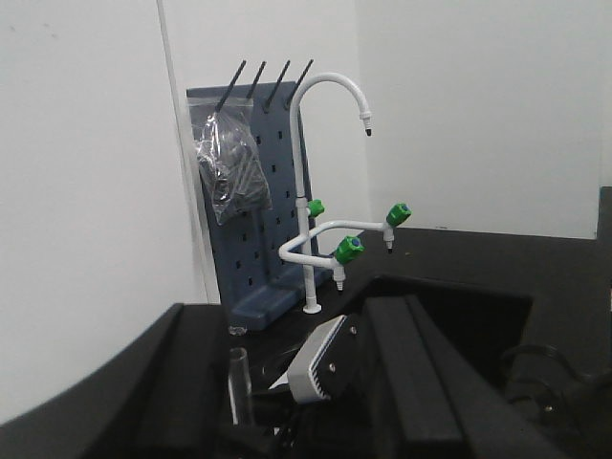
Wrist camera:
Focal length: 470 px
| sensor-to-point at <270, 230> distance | 3.8 feet |
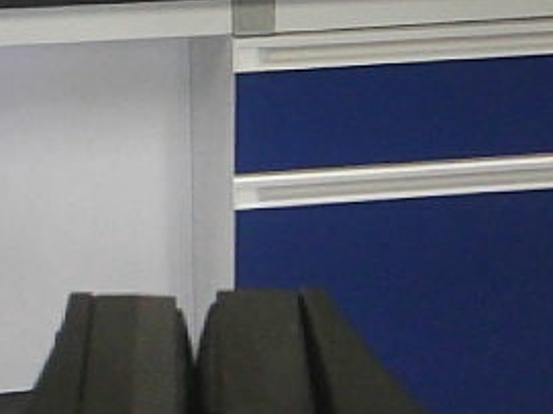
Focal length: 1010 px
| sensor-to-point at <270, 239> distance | 3.3 feet |
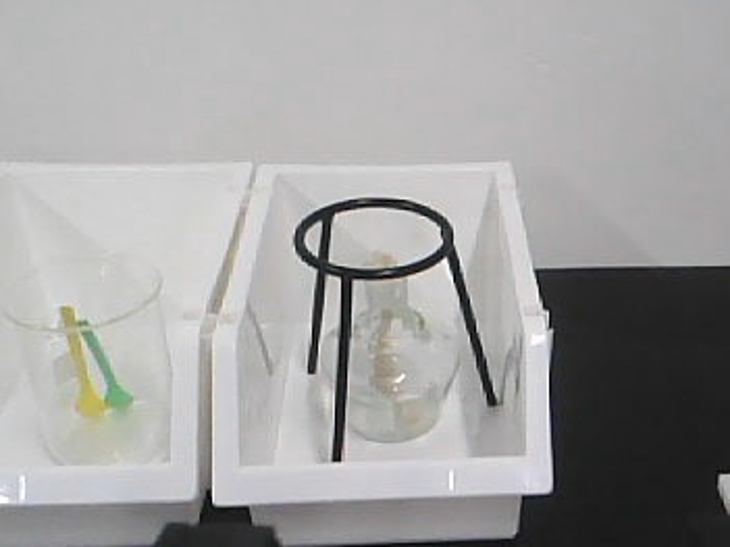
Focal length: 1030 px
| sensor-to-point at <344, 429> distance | 1.7 feet |
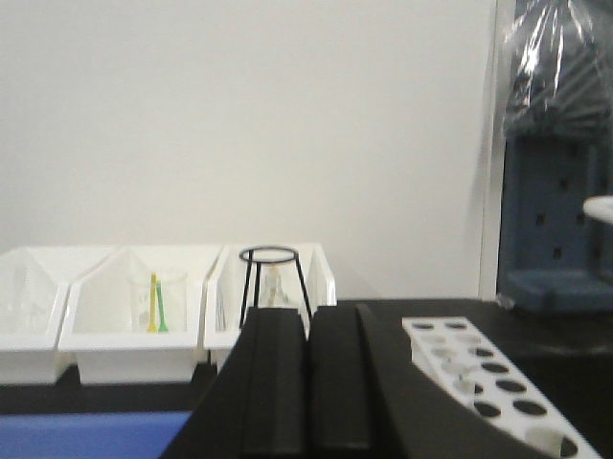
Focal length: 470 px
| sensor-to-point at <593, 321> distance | 2.4 feet |
